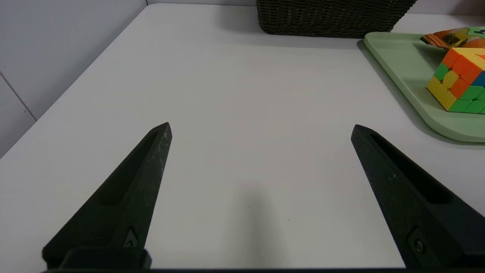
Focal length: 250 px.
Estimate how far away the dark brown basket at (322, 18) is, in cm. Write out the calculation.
Physical size: about 23.7 cm
Edges: (258, 18), (399, 18)
Size in the image = 399 - 258 = 141 px
Distance from the camera = focal length * physical size / size in the image = 250 * 23.7 / 141 = 42.0 cm
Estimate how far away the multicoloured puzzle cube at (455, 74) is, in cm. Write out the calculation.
Physical size: about 7.3 cm
Edges: (455, 47), (455, 111)
Size in the image = 111 - 47 = 64 px
Distance from the camera = focal length * physical size / size in the image = 250 * 7.3 / 64 = 28.5 cm
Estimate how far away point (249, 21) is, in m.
0.491
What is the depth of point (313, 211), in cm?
19.5
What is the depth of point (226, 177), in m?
0.216
